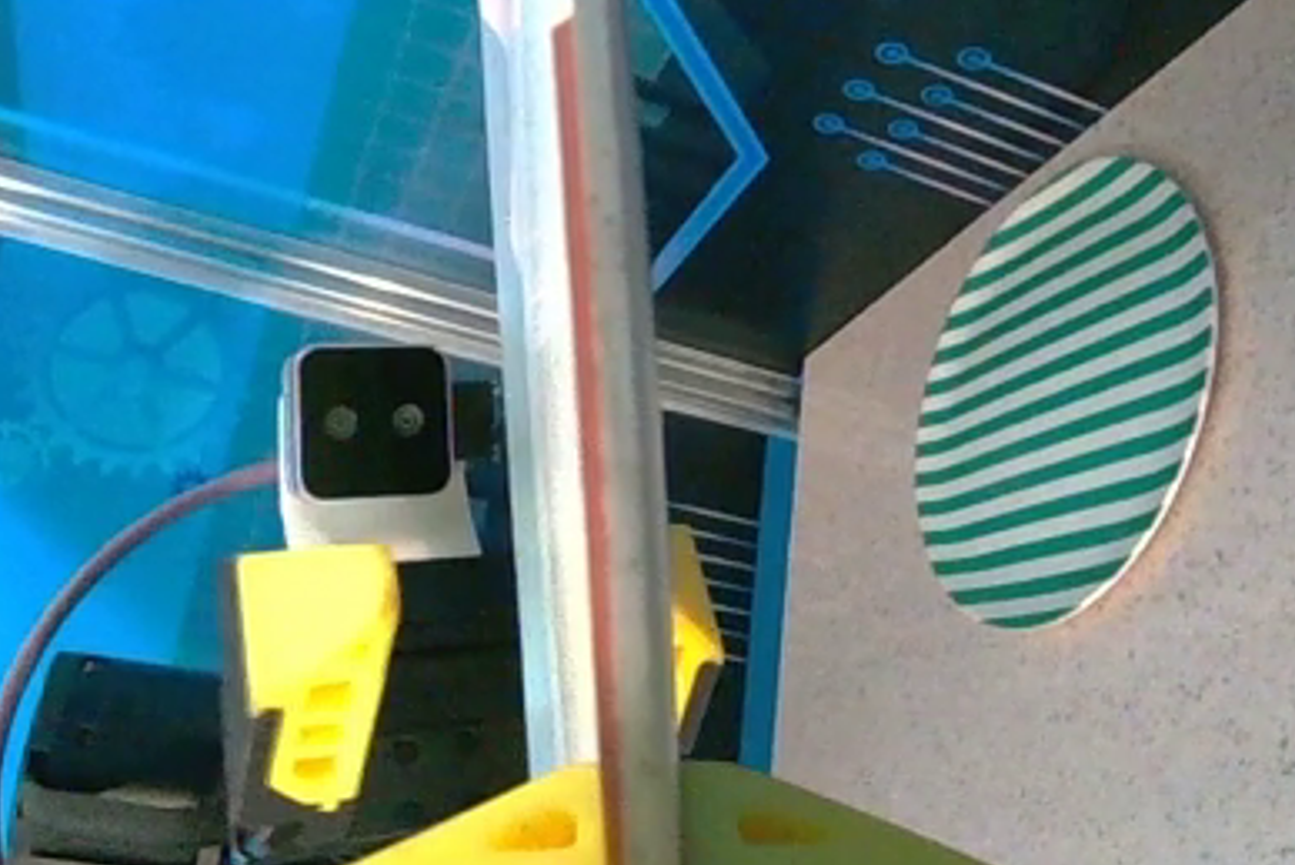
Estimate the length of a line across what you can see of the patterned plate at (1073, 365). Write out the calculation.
Actual span ~ 25.1 cm
Edges: (1008, 627), (1125, 157)
Span in pixels = sqrt((1125 - 1008)**2 + (627 - 157)**2) = 484 px
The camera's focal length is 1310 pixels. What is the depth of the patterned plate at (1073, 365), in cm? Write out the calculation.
Distance from the camera = focal length * actual span / span in pixels = 1310 * 25.1 / 484 = 67.9 cm
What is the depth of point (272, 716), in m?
0.255
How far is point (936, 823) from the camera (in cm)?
69.5
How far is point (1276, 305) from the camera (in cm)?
55.4
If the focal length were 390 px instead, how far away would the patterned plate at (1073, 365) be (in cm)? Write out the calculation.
Distance from the camera = focal length * actual span / span in pixels = 390 * 25.1 / 484 = 20.2 cm
